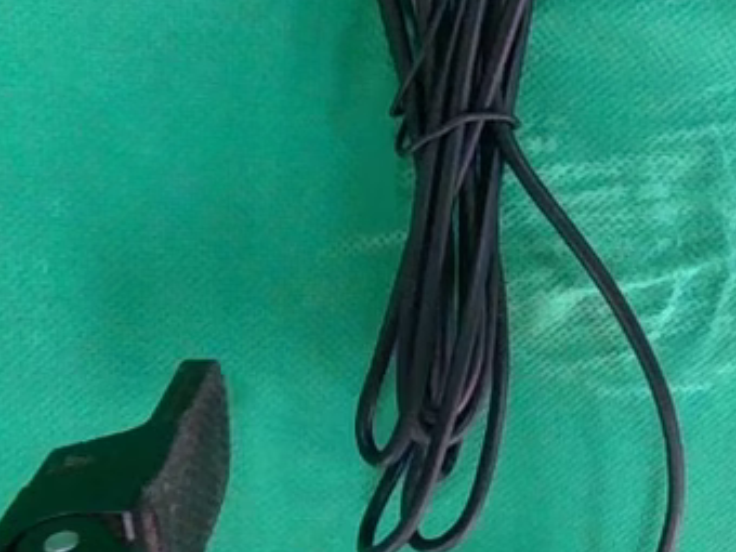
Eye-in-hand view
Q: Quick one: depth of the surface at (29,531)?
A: Around 10.8 centimetres.
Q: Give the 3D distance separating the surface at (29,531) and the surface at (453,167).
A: Approximately 8.5 centimetres.
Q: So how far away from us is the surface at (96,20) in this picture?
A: Around 15.7 centimetres.
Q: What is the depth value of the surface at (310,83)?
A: Roughly 16.0 centimetres from the viewpoint.
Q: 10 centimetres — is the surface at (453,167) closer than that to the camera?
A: No.
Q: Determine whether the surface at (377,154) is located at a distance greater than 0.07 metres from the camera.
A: Yes.
